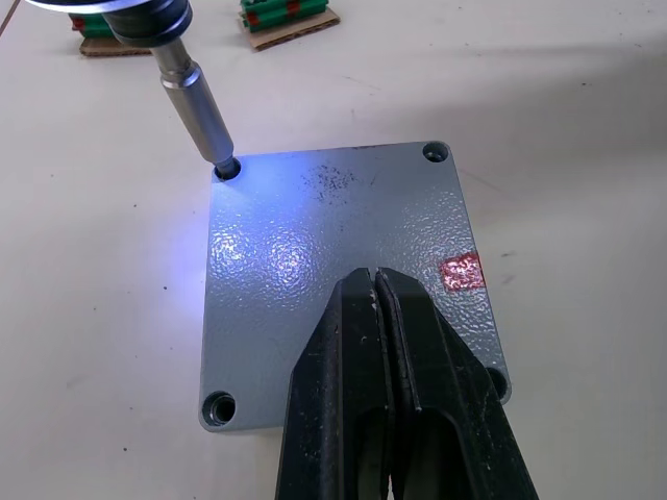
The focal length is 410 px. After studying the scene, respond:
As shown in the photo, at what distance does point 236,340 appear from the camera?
0.099 m

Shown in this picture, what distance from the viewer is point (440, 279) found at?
0.105 meters

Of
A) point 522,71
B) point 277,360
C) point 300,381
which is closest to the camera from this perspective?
point 300,381

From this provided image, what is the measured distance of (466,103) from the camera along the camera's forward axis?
0.200 m

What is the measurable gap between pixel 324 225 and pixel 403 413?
0.199 feet

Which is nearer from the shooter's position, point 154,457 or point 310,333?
point 310,333

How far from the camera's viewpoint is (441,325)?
0.074 m

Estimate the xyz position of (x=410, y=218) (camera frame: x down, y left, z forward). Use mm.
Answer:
(-8, -20, 113)

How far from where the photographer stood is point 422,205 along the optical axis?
114mm

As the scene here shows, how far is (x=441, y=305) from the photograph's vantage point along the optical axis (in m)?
0.102

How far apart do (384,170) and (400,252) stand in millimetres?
26

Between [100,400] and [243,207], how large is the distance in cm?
9.0

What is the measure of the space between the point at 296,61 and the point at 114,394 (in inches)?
6.88

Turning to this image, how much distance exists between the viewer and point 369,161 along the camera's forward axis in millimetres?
120

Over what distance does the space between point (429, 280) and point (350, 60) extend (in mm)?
153

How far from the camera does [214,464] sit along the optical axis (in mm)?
133

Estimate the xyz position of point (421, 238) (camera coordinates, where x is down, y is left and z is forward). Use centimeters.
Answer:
(-0.3, -2.3, 11.0)

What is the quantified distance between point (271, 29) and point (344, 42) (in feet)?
0.132

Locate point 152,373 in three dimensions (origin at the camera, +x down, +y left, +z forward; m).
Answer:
(0.045, 0.065, 0.145)

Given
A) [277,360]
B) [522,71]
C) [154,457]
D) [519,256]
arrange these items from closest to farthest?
[277,360] < [154,457] < [519,256] < [522,71]

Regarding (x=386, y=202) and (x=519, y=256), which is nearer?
(x=386, y=202)

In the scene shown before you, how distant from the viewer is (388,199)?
0.115 meters

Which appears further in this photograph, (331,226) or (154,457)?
(154,457)
